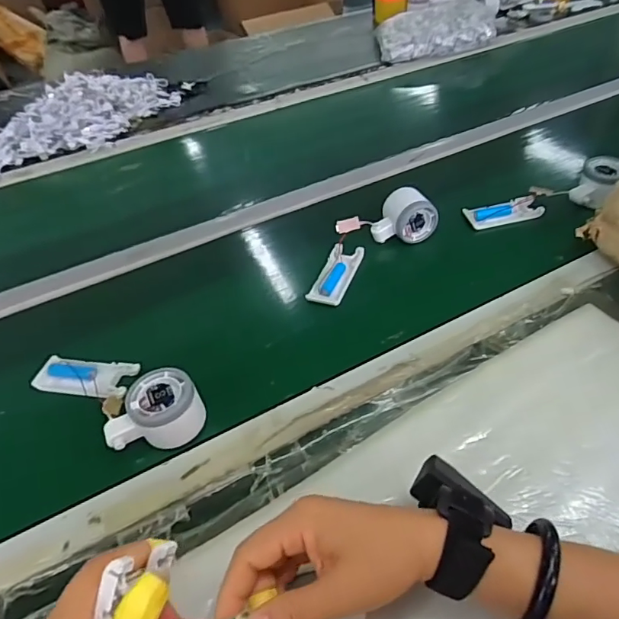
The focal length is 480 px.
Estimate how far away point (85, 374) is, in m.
0.50
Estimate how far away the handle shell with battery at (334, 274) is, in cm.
59.7
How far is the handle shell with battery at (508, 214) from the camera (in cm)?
66.7
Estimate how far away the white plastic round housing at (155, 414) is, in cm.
45.0
